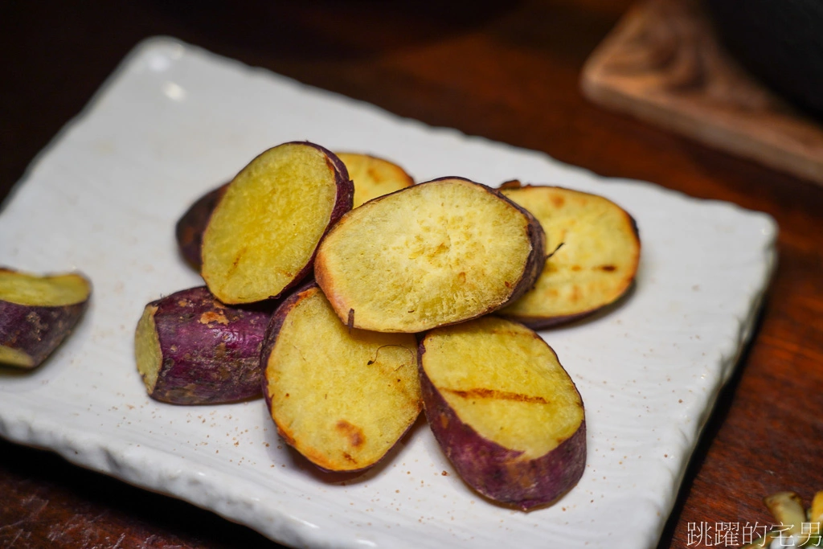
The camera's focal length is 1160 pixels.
What is the real-world size of the grilled sweet potato slice at [430, 256] at its longest (centimeters)? Round it.
Answer:
6 cm
How far away from the viewer does the grilled sweet potato slice at [430, 256] sit (centimeters)? Round it.
Answer:
32 cm
Measure the width of the grilled sweet potato slice at [430, 256] from the image. Report lengths in centimeters. Round it.
Answer:
4 cm
